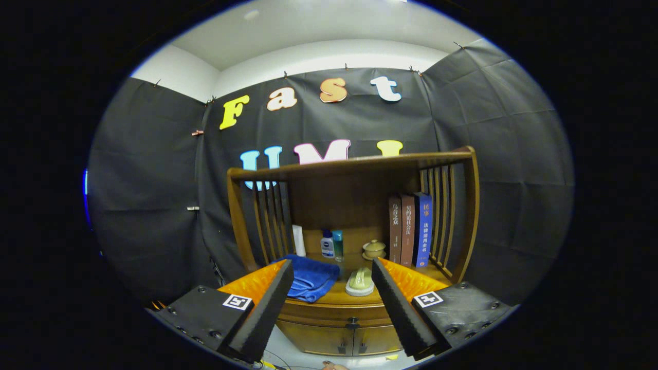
### Need depth of the spot at x=260, y=209 from the camera. [centimetres] Round it. Number only.
45

### Answer this for the image: the spot at x=327, y=127 closer to the camera than the spot at x=425, y=211? Write 1 for yes and 0 for no.
0

### Could you estimate how far the spot at x=279, y=168 is from the camera (centimetres)? Round it. Number only.
32

### Between the spot at x=425, y=211 and the spot at x=327, y=127, what's the distance (centimetres)? Round it. Number only.
85

### Estimate the distance from the camera to the spot at x=283, y=148. [centimetres] Round it. Number only.
103

### How much distance lies between the spot at x=232, y=148 and the spot at x=201, y=167, point to point (centimetres)? Round it. Number only.
34

### For the log: distance between the spot at x=283, y=148 and the spot at x=260, y=209 (centimetres)? Round it. Number only.
71

